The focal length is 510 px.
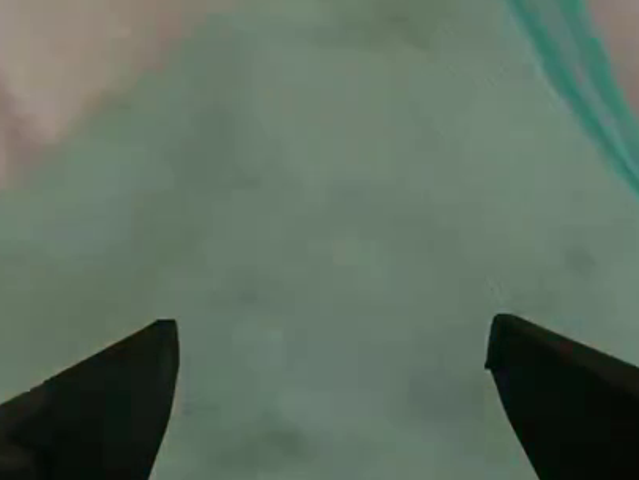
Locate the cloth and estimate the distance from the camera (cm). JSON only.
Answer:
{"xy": [314, 232], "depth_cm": 16.1}

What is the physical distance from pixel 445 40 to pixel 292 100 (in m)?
0.047

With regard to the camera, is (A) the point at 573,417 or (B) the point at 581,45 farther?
(B) the point at 581,45

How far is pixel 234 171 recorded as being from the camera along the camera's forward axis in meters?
0.159

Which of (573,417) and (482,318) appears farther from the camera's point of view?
(482,318)

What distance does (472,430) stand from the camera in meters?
0.173

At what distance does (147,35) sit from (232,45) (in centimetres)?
2.6

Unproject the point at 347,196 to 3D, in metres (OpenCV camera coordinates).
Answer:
(0.008, -0.013, 0.159)

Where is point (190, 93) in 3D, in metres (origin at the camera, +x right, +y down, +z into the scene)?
(-0.040, -0.045, 0.155)

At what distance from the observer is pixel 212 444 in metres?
0.177

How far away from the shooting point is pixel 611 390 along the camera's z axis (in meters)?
0.075

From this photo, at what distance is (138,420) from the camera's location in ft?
0.266

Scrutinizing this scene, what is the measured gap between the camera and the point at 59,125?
15.7 centimetres

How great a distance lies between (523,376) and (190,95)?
0.119 meters

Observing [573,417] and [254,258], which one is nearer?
[573,417]

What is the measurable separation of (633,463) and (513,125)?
107 millimetres

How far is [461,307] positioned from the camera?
165 millimetres

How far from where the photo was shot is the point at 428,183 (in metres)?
0.158
